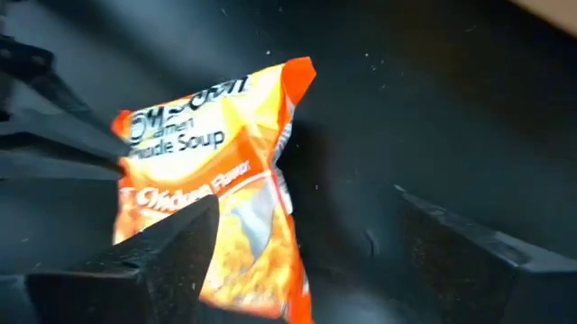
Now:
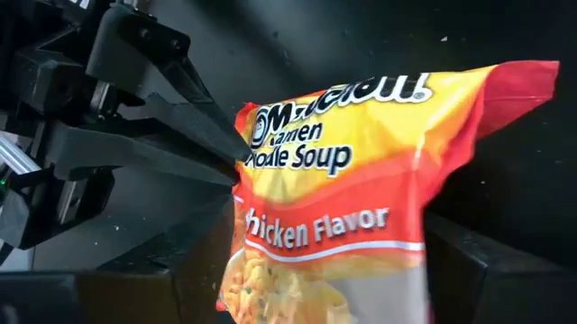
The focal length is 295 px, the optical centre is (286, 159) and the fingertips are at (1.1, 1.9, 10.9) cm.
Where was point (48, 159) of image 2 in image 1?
out of view
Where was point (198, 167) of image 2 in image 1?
[83, 168]
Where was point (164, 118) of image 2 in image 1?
[36, 129]
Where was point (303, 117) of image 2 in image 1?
[177, 115]
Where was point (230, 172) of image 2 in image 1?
[115, 168]
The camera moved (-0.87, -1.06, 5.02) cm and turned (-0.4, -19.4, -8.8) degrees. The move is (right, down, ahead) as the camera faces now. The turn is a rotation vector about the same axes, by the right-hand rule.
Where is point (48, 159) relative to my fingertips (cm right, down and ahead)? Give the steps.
Same point in image 1: out of view, so can't triangulate
Depth ≈ 14.1 cm
Right of the camera ≈ -11.6 cm
Down from the camera ≈ 0.0 cm
From the fingertips = (right, down, depth) - fingertips = (-11.6, 0.0, 14.1) - (1.1, 1.9, 10.9) = (-12.7, -1.9, 3.2) cm
Is that point where the fingertips would close? no
